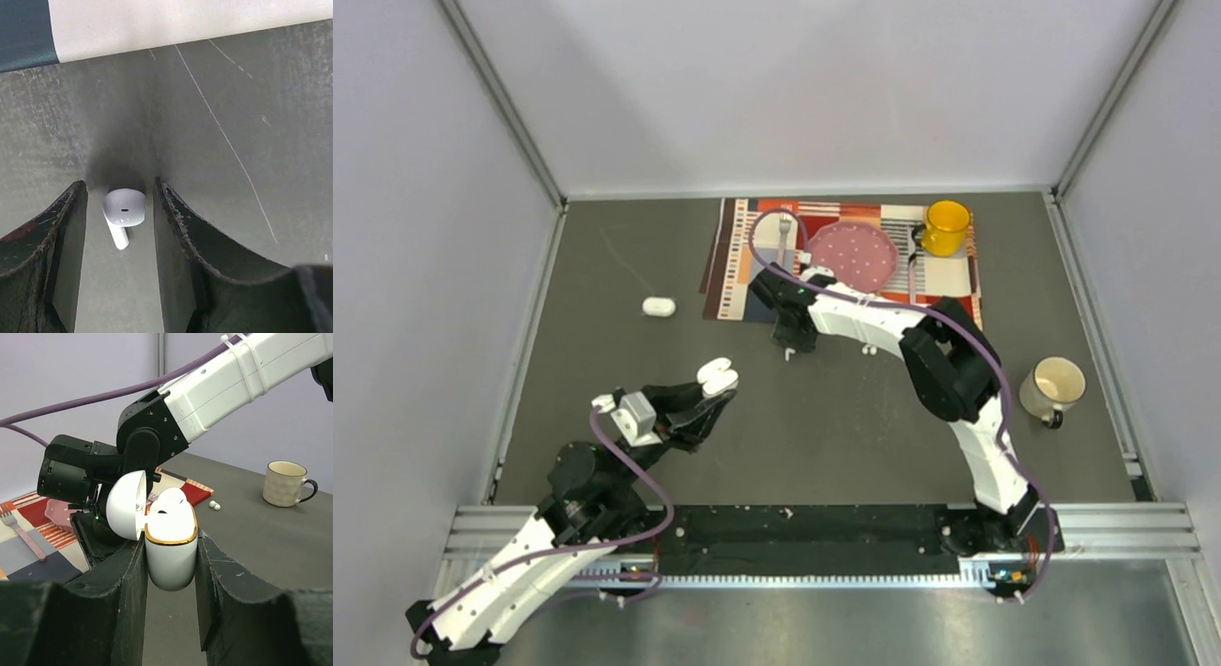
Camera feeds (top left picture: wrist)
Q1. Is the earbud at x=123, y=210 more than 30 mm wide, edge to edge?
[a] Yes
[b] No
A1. [b] No

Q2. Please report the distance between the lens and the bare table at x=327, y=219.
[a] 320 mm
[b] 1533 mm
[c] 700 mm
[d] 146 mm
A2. [d] 146 mm

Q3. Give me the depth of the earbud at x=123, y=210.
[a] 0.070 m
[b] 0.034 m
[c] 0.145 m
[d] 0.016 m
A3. [c] 0.145 m

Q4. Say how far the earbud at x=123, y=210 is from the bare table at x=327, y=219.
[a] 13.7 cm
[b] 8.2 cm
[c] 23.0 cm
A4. [b] 8.2 cm

